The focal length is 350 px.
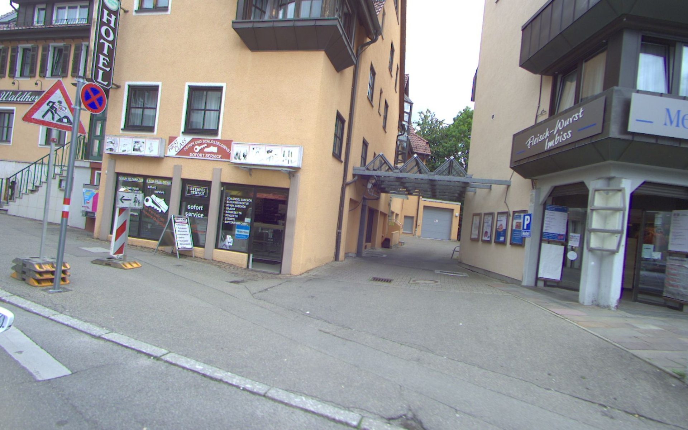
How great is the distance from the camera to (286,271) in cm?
881

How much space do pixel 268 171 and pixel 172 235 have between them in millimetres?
3240

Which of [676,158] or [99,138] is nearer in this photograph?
[676,158]

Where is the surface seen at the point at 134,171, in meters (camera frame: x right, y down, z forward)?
(-6.01, -1.45, 10.08)

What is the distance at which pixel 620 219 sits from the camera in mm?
6712

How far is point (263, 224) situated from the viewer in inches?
458

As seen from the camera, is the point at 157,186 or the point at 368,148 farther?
the point at 368,148

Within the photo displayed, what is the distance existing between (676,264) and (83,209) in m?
16.1

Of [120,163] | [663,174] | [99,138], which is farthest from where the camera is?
[99,138]

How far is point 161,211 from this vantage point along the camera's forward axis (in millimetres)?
9903

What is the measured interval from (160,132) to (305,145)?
170 inches

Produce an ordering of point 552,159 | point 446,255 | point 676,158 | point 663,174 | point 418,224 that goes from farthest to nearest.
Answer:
point 418,224 → point 446,255 → point 552,159 → point 663,174 → point 676,158

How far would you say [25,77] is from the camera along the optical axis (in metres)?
15.6

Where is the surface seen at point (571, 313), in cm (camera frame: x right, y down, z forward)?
(398, 150, 624)

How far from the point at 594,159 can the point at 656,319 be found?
296 centimetres

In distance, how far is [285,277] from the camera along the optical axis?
330 inches

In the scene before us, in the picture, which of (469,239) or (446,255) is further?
(446,255)

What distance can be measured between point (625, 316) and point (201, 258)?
30.6 feet

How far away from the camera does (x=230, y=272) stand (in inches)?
318

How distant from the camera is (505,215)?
1088 centimetres

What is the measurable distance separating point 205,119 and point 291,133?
2633 millimetres

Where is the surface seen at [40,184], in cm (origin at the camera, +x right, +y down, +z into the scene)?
(-1297, -163, 1504)

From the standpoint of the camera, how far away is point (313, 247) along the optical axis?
372 inches
